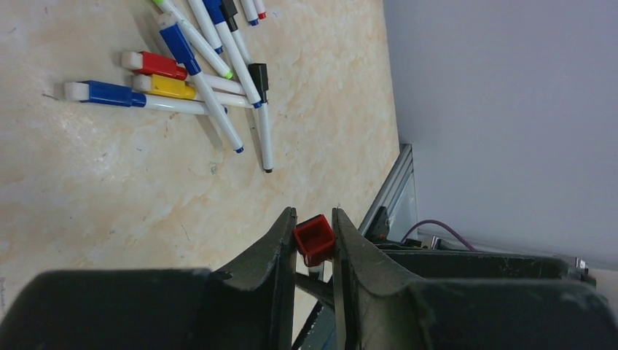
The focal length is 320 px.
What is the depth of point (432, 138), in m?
0.725
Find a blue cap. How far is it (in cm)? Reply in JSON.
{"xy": [173, 36], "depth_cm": 20.2}
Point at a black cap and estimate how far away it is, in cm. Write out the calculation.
Position in the image: (258, 71)
Endpoints: (257, 64), (260, 97)
Apparent span = sqrt((260 - 257)^2 + (97 - 64)^2) = 33 px
True span: about 2.8 cm
Distance = focal length * true span / apparent span = 320 * 2.8 / 33 = 27.2 cm
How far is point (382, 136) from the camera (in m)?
0.596
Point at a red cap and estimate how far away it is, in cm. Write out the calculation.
Position in the image: (159, 65)
Endpoints: (143, 62), (185, 69)
Apparent span = sqrt((185 - 143)^2 + (69 - 62)^2) = 43 px
True span: about 2.9 cm
Distance = focal length * true span / apparent span = 320 * 2.9 / 43 = 21.6 cm
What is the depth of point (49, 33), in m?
0.163
